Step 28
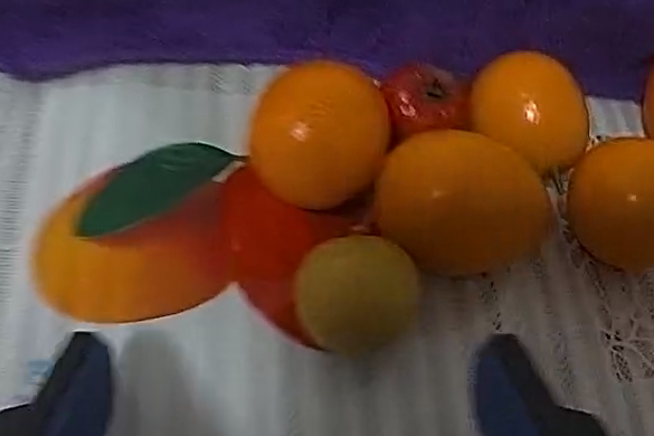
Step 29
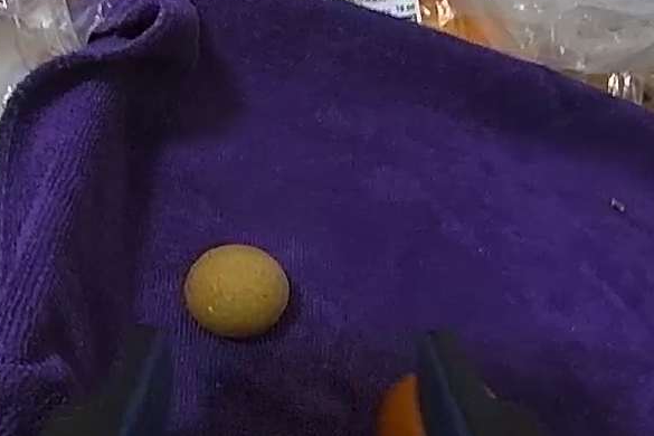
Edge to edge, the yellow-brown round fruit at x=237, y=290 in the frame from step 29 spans 2.6 centimeters.
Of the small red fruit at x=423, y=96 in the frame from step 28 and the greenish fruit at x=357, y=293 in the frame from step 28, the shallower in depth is the greenish fruit.
